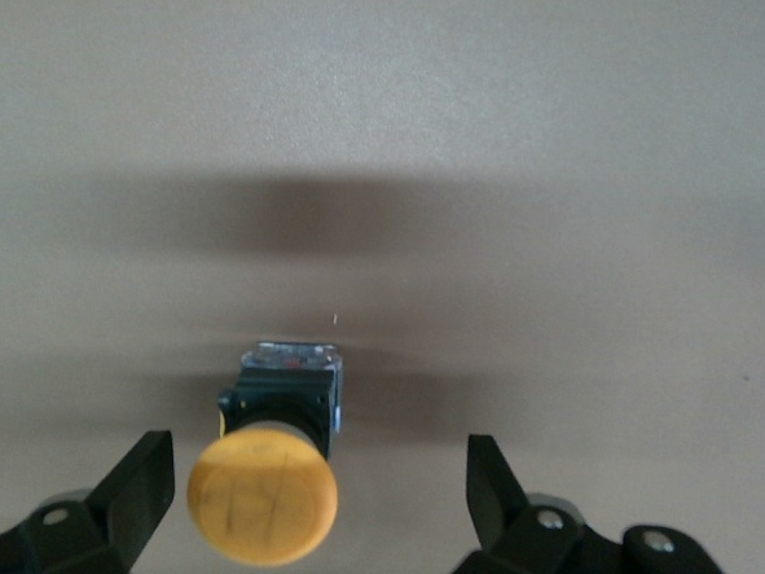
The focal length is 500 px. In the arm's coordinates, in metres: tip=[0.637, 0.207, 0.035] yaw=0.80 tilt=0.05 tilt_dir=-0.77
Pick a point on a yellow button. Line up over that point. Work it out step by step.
Yellow button: at (260, 494)
Going straight down, the gripper lands at: (324, 447)
Offset right in the picture ≈ -0.013 m
Offset up in the picture ≈ 0.011 m (as if seen from straight overhead; perspective puts the point's pixel below the landing spot)
Picture right, in the arm's axes = (cos(yaw), sin(yaw)) = (cos(0.80), sin(0.80)) = (0.697, 0.717)
Picture up, in the arm's axes = (-sin(yaw), cos(yaw)) = (-0.717, 0.697)
Move = offset right × picture right + offset up × picture up = -0.013 × (0.697, 0.717) + 0.011 × (-0.717, 0.697) = (-0.017, -0.002) m
Target = tip + move = (0.637, 0.207) + (-0.017, -0.002) = (0.620, 0.205) m
Length of the move = √((-0.017)² + (-0.002)²) = 0.017 m
Lined up before moving (within 0.02 m)? 0.017 < 0.02, so yes
